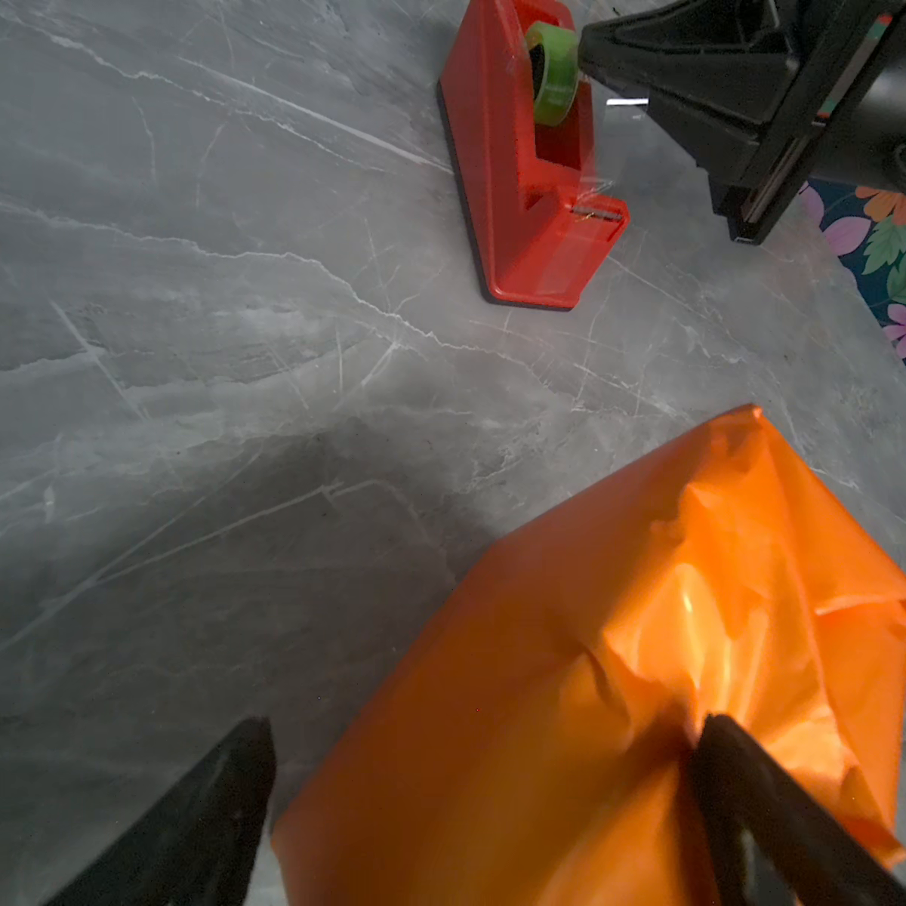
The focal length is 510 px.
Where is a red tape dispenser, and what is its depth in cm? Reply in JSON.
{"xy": [515, 99], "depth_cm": 24.2}
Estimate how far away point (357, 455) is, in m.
0.211
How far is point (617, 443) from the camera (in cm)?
27.8
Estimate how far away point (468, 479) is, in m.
0.230
